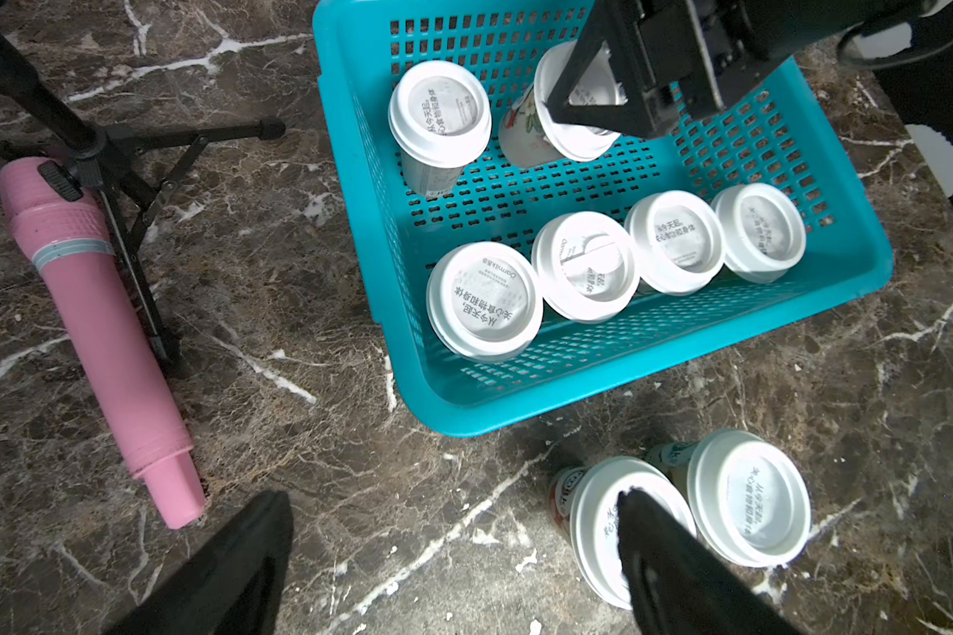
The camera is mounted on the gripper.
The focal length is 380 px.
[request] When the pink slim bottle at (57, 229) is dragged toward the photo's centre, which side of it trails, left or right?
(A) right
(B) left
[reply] (B)
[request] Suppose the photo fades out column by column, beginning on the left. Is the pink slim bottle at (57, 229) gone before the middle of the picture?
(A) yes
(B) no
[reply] (A)
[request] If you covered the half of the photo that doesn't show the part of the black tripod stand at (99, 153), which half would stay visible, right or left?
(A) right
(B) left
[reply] (B)
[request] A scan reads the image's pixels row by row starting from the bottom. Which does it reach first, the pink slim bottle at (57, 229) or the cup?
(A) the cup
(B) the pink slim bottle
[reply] (B)
